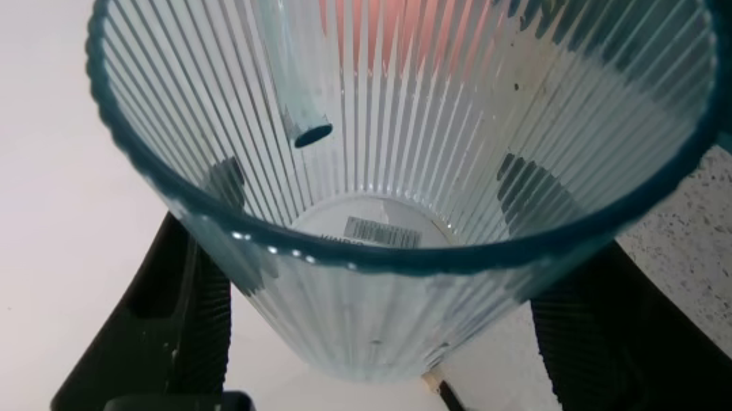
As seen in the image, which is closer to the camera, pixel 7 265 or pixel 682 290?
pixel 682 290

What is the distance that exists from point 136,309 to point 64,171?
44.4cm

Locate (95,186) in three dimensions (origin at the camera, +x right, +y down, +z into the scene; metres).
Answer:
(-0.291, -0.021, 0.450)

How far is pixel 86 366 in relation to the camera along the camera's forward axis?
68 mm

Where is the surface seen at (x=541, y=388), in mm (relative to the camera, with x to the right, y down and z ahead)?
(211, 222, 551)

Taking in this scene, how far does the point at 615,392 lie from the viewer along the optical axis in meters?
0.077

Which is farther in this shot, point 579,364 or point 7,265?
point 7,265

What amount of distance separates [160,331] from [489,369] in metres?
0.720

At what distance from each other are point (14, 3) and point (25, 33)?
2.5 centimetres

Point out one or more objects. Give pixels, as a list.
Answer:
- cup [398,155]

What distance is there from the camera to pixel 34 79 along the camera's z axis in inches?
13.90

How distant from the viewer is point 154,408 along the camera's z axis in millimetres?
60

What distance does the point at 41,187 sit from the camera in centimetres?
42.8

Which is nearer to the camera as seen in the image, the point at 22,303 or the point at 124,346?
the point at 124,346

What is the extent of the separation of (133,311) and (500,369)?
669 millimetres

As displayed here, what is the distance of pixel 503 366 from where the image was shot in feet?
2.102

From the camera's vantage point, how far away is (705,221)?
0.230 metres

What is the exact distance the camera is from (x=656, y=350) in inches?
2.97
